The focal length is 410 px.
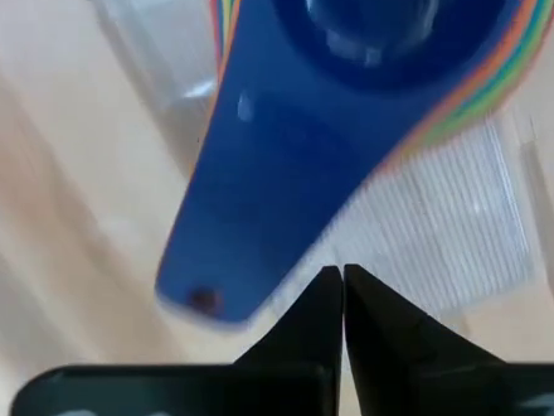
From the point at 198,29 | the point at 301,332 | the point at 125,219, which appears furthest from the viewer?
the point at 125,219

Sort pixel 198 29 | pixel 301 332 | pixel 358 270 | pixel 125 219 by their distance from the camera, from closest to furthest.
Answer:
pixel 301 332
pixel 358 270
pixel 198 29
pixel 125 219

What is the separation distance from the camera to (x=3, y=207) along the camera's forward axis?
17.0 cm

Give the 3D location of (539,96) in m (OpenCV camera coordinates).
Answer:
(0.104, -0.044, 0.154)

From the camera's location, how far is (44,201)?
0.169 m

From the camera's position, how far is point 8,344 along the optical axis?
7.50 inches

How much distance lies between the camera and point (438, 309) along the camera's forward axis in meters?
0.184

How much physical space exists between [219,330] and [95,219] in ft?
0.237

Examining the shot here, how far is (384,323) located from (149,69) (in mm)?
127

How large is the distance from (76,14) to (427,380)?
0.524 feet

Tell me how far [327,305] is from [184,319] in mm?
124

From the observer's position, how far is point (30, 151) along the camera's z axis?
0.163 metres

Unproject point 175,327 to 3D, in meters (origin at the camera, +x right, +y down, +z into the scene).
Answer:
(-0.046, 0.054, 0.188)

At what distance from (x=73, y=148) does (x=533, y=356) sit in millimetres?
229

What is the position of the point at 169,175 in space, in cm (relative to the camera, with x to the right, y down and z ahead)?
(-4.3, -1.3, 16.6)

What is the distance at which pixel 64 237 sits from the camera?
0.571 ft

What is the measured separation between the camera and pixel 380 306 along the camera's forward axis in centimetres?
7.7

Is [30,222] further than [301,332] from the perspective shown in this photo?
Yes

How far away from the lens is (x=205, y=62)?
15.1cm

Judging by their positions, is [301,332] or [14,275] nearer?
[301,332]

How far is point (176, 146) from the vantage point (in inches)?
6.37

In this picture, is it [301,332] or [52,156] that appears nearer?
[301,332]

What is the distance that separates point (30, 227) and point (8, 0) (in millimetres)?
84
